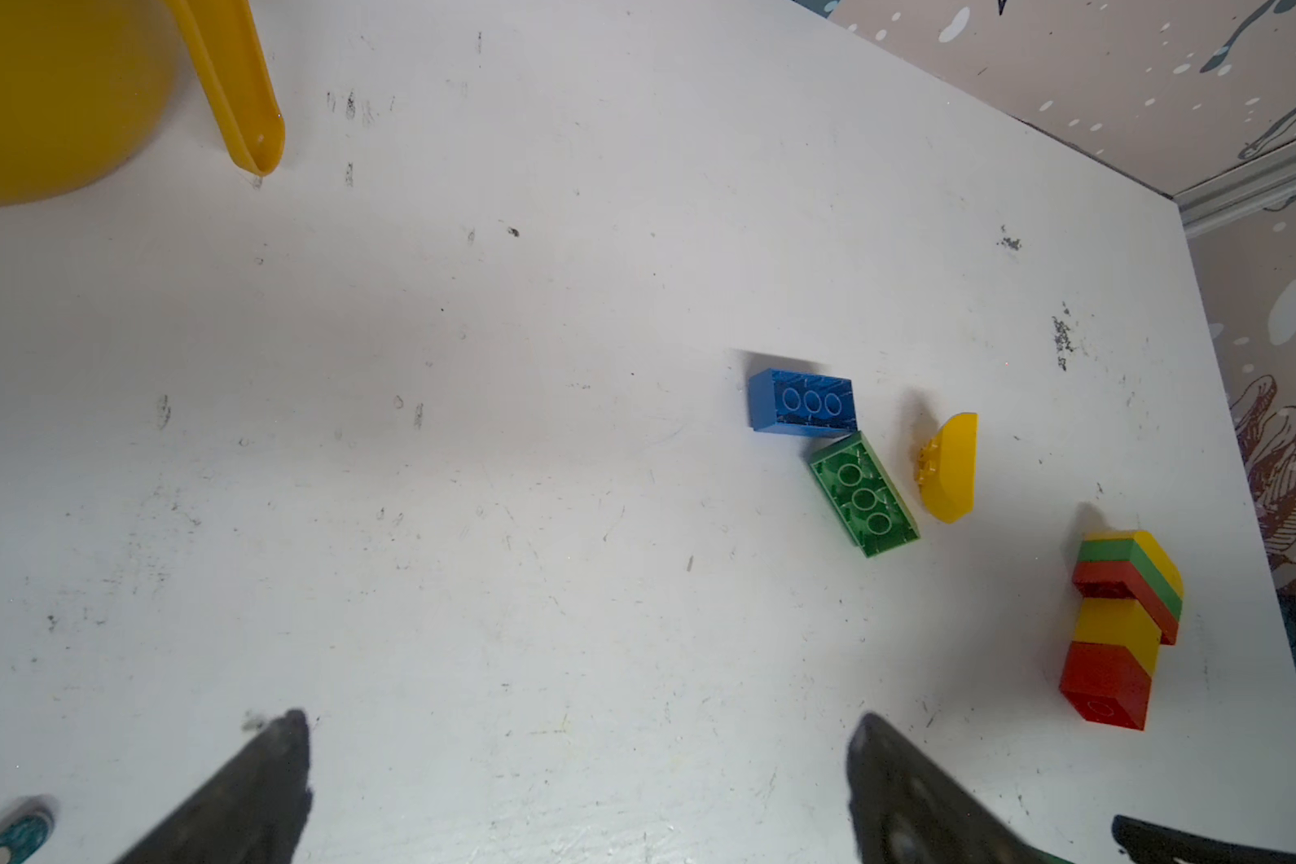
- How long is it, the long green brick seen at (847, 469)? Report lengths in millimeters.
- 68 millimetres
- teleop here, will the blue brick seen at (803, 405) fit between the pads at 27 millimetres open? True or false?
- false
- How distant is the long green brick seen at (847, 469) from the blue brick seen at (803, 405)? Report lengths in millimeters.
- 48 millimetres
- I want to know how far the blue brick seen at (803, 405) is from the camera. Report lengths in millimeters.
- 323 millimetres
